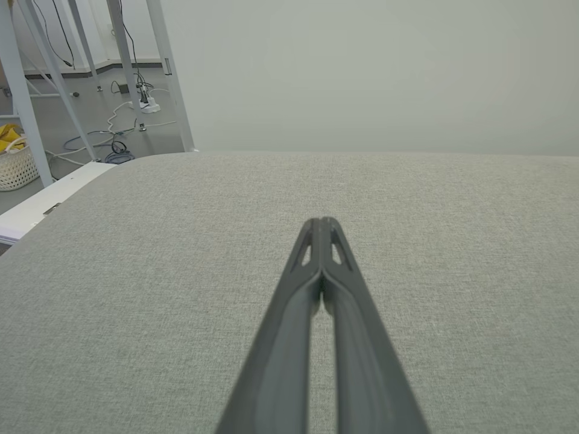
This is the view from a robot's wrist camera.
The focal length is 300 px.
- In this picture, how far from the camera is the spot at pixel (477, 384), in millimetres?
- Looks like 182 millimetres.
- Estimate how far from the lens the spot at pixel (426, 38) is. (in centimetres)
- Close to 53.3 centimetres.
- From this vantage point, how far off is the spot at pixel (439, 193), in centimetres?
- Approximately 33.7 centimetres.
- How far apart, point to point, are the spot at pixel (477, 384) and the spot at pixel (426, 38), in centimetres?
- Best guess: 59.1 centimetres.
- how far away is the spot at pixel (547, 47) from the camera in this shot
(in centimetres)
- Maybe 50.6 centimetres.
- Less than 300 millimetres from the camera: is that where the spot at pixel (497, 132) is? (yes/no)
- No.
